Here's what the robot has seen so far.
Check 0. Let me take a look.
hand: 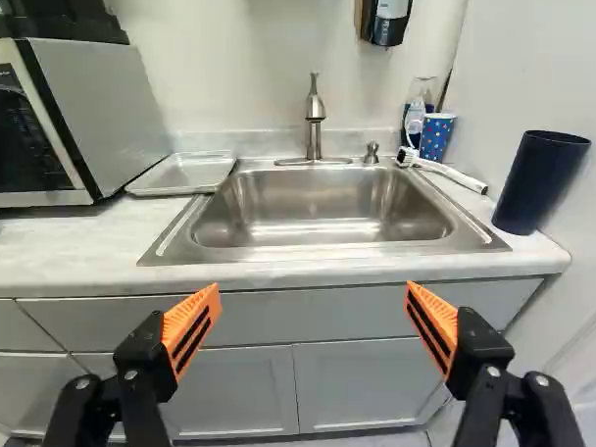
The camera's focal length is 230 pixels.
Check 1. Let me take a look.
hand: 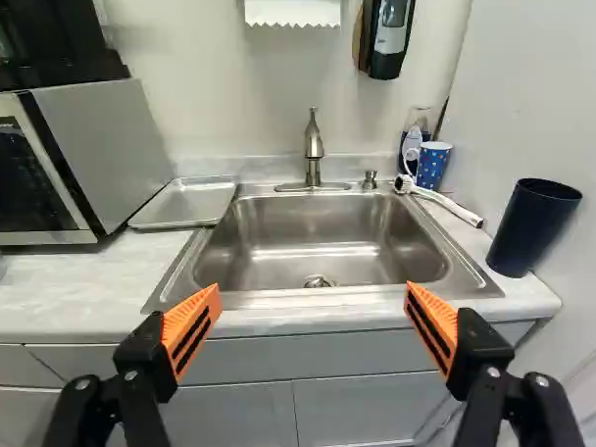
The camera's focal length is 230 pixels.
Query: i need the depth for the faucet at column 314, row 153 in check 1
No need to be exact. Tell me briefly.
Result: That's 0.54m.
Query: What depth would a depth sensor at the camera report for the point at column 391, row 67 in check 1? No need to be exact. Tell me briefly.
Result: Roughly 0.64m.
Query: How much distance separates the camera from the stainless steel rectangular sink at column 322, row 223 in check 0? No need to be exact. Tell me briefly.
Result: I'd estimate 0.82m.
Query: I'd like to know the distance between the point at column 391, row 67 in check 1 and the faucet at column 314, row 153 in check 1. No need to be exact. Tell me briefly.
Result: Straight line: 0.36m.
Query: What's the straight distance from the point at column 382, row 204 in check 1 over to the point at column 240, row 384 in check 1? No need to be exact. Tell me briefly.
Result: 0.63m or so.
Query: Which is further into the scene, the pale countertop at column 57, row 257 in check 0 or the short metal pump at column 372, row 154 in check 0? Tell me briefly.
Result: The short metal pump is further.
